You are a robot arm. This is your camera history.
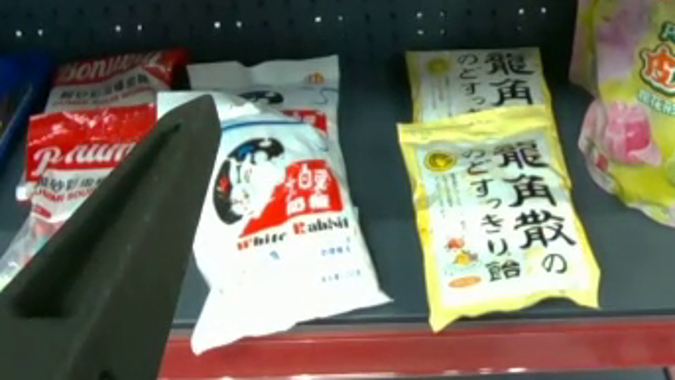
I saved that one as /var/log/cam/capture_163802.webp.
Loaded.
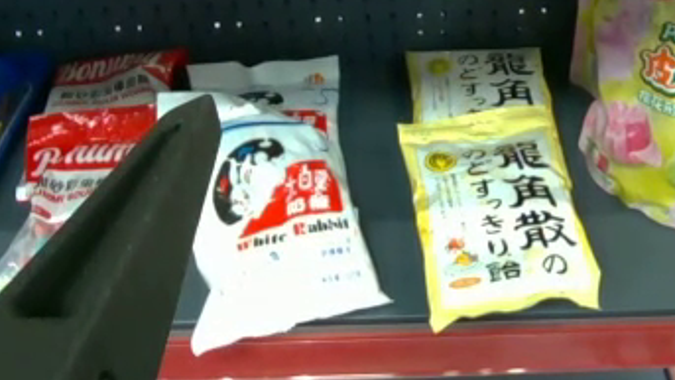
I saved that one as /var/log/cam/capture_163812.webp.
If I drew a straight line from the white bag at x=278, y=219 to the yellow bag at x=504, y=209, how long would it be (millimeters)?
147 millimetres.
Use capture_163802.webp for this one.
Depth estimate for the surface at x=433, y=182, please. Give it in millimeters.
445 millimetres.
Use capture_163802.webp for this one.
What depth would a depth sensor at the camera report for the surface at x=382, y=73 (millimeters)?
541 millimetres.
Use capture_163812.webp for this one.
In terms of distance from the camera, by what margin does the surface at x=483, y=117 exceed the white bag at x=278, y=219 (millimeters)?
67 millimetres.
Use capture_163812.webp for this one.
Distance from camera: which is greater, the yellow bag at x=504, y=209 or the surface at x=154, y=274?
The yellow bag at x=504, y=209.
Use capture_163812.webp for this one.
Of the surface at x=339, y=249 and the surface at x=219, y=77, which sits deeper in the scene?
The surface at x=219, y=77.
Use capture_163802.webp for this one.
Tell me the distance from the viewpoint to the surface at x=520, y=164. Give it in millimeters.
446 millimetres.
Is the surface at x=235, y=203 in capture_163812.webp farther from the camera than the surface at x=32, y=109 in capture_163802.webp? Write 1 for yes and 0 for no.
0
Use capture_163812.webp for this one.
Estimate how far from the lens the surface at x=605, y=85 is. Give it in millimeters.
411 millimetres.
